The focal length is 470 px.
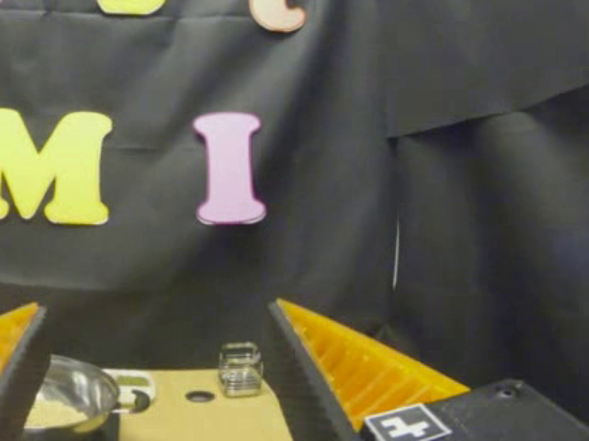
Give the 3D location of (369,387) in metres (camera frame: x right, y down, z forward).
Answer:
(0.024, 0.053, 0.119)

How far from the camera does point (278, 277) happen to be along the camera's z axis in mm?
1150

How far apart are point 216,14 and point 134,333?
0.962 m

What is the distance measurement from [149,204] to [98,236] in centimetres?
15.0

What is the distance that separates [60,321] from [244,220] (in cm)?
52.8

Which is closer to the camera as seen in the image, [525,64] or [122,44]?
[525,64]

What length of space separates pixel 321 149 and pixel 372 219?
245 millimetres

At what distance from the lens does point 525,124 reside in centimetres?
79.1

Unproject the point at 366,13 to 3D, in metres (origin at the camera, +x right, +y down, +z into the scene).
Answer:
(0.251, -0.663, 1.212)

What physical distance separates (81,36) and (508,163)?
1058 millimetres

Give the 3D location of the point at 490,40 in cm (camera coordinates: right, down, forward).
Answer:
(45.0, -39.1, 84.5)

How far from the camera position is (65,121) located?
96.8 centimetres

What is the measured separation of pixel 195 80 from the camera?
3.487 feet

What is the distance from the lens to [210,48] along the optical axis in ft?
3.516

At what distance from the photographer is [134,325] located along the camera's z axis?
1039 millimetres

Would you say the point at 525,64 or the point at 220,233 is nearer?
the point at 525,64

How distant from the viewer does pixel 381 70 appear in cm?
120.5

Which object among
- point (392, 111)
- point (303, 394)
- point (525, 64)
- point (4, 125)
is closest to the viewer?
point (303, 394)

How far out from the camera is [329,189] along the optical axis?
1171 millimetres

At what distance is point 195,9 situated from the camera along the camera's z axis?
1.073 meters

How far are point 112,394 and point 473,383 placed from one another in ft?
2.397

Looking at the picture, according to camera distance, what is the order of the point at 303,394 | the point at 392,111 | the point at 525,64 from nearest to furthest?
the point at 303,394, the point at 525,64, the point at 392,111
